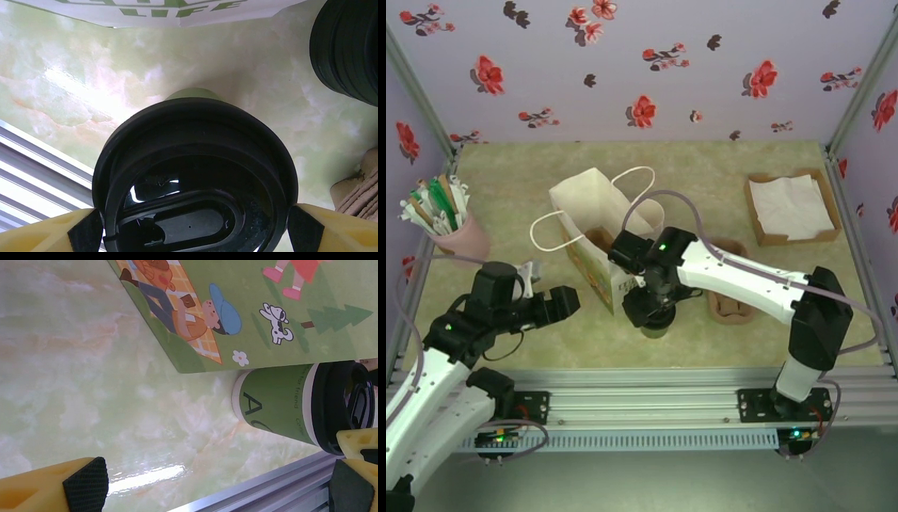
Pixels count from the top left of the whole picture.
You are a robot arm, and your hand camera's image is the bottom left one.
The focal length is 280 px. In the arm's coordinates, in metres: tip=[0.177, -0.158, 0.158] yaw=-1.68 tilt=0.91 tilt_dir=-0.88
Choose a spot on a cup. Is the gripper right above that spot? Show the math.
Cup: at (286, 403)
Spot straight below the gripper: (87, 419)
Offset right in the picture ≈ 0.137 m
Offset up in the picture ≈ 0.013 m
Picture right, in the arm's axes = (cos(yaw), sin(yaw)) = (cos(-1.68), sin(-1.68)) = (-0.109, -0.994)
Picture up, in the arm's axes = (-sin(yaw), cos(yaw)) = (0.994, -0.109)
Move = offset right × picture right + offset up × picture up = 0.137 × (-0.109, -0.994) + 0.013 × (0.994, -0.109) = (-0.002, -0.138) m
Target = tip + move = (0.177, -0.158) + (-0.002, -0.138) = (0.175, -0.296) m
Length of the move = √((-0.002)² + (-0.138)²) = 0.138 m
Lined up (within 0.02 m)? 0.138 ≥ 0.02, so no
